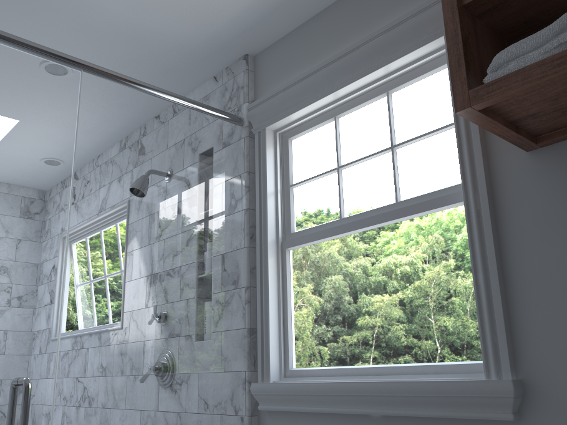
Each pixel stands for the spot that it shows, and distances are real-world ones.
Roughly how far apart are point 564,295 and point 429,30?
90 centimetres

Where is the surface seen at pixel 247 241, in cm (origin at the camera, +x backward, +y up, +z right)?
(-224, -12, -14)

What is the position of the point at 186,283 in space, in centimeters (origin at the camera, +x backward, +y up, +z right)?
(-545, -71, -96)

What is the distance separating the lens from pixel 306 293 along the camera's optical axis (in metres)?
14.6

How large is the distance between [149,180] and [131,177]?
22 centimetres

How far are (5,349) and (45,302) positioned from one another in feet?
1.99

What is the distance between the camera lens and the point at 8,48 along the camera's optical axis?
565 cm

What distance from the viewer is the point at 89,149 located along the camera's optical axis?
21.3 feet

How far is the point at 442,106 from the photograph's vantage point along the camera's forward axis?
11.7ft

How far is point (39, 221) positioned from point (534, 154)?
241 inches

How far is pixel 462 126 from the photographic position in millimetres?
1606

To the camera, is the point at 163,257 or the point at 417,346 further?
the point at 417,346

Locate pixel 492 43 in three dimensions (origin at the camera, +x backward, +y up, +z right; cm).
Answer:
(-138, 42, 52)

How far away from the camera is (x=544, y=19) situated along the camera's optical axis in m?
1.36

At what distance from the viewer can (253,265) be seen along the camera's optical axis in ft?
7.31

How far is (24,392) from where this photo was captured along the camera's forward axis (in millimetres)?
1529

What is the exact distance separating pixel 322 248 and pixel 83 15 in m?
13.0

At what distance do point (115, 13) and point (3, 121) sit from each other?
4.62 m

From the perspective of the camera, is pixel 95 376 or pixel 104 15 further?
pixel 95 376

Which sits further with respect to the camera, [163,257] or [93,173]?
[93,173]

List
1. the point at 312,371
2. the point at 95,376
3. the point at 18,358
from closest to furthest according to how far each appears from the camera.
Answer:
the point at 312,371 < the point at 95,376 < the point at 18,358

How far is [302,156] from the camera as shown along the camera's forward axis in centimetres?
420

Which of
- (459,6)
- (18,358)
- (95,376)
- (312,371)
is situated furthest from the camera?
(18,358)
